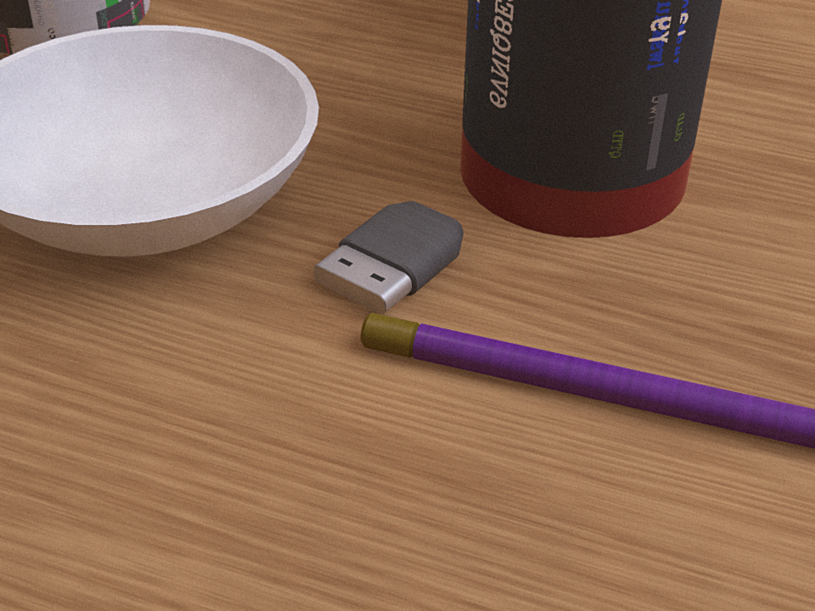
Query: Checking: how far is the bowl at (146, 137) from my camera right now?
Result: Along the camera's viewing axis, the bowl at (146, 137) is 0.357 metres out.
Query: the depth at the spot at (271, 53)?
Result: The range from the camera to the spot at (271, 53) is 0.348 metres.
Query: Compared with the spot at (633, 583), is the plug at (391, 255) farther from the camera? Write 1 for yes and 0 for no.
Result: 1
Query: How far off is the spot at (64, 539) from whoever took this picture?
Result: From the viewpoint of this photo, the spot at (64, 539) is 0.250 metres away.
Query: Find the distance between the spot at (81, 479) and the camera.
Result: Along the camera's viewing axis, the spot at (81, 479) is 0.262 metres out.
Query: Can you see whether the spot at (633, 367) or the spot at (278, 148) is farther from the camera?
Result: From the camera's viewpoint, the farther of the spot at (633, 367) and the spot at (278, 148) is the spot at (278, 148).
Query: From where this photo was taken, how far away is the spot at (408, 574)?
Result: From where the picture was taken, the spot at (408, 574) is about 0.244 metres away.
